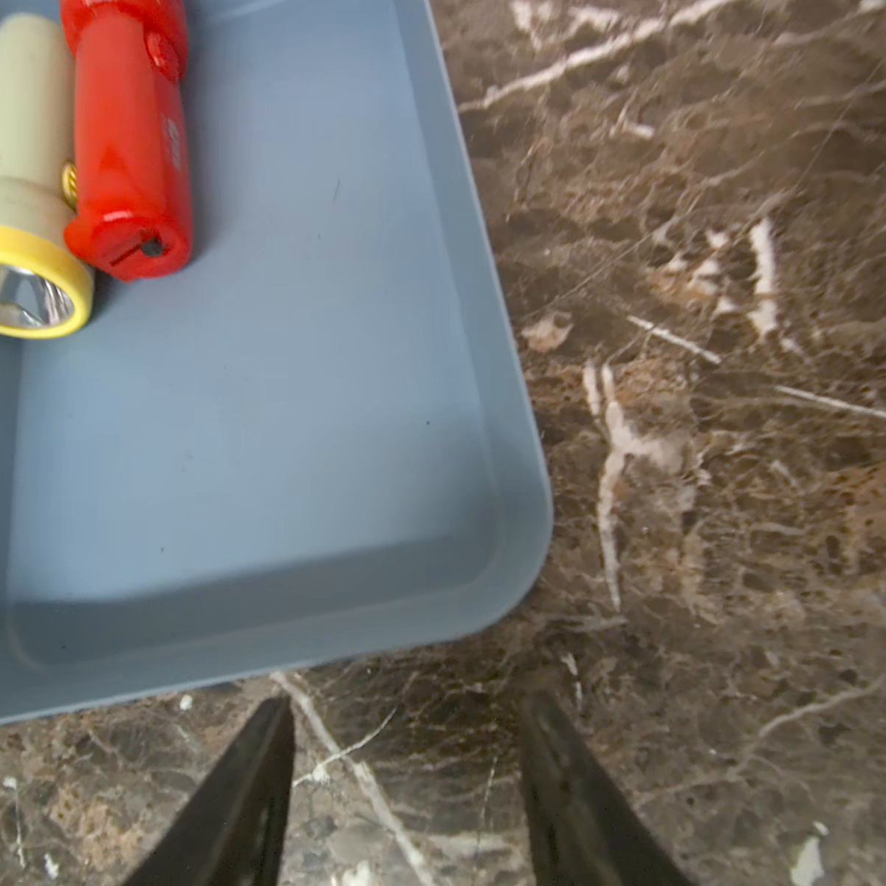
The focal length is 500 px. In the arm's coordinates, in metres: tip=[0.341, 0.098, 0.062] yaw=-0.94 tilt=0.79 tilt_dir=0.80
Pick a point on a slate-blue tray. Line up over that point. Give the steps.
Slate-blue tray: at (235, 459)
Where the gripper would land: (434, 686)
Error right in the image ≈ -0.067 m
Error up in the image ≈ 0.064 m
Image right, in the arm's axes = (cos(yaw), sin(yaw)) = (cos(-0.94), sin(-0.94)) = (0.590, -0.808)
Image up, in the arm's axes = (-sin(yaw), cos(yaw)) = (0.808, 0.590)
Move = error right × image right + error up × image up = -0.067 × (0.590, -0.808) + 0.064 × (0.808, 0.590) = (0.012, 0.092) m
New position = tip + move = (0.341, 0.098) + (0.012, 0.092) = (0.353, 0.190) m
Length of the move = √(0.012² + 0.092²) = 0.093 m
Lined up to begin with (within 0.02 m)? 0.093 ≥ 0.02, so no
